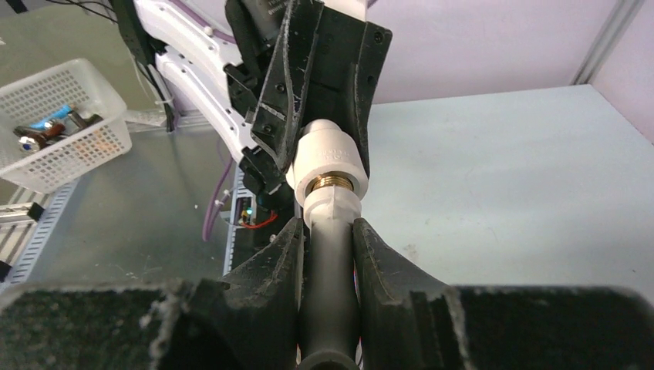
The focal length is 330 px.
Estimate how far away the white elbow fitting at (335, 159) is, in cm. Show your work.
Physical span ~ 3.4 cm
Edge pixels: (292, 165), (359, 157)
Span in the image = sqrt((359 - 292)**2 + (165 - 157)**2) = 67 px
Distance = focal length * physical span / span in the image = 330 * 3.4 / 67 = 16.7 cm
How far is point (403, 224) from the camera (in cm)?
58.2
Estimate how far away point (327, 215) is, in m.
0.14
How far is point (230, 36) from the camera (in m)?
0.40
